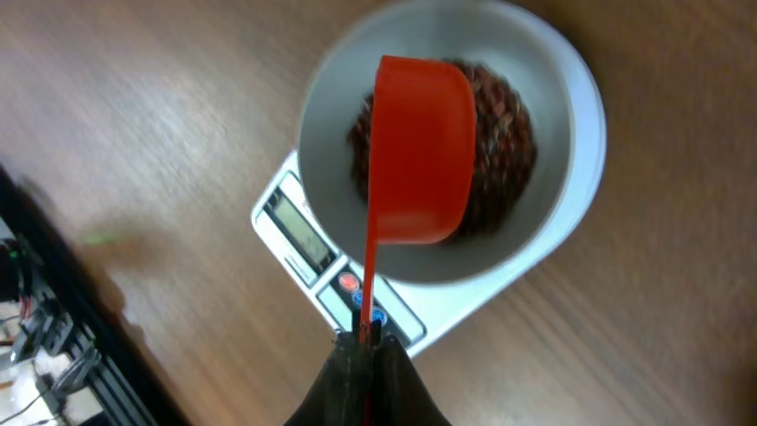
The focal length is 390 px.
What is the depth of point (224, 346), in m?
0.339
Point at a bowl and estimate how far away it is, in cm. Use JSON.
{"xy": [487, 33], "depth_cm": 16.0}
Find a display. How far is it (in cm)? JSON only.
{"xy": [311, 243], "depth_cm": 26.8}
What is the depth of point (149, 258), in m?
0.365
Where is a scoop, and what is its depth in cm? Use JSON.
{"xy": [421, 159], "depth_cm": 8.6}
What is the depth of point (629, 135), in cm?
20.3
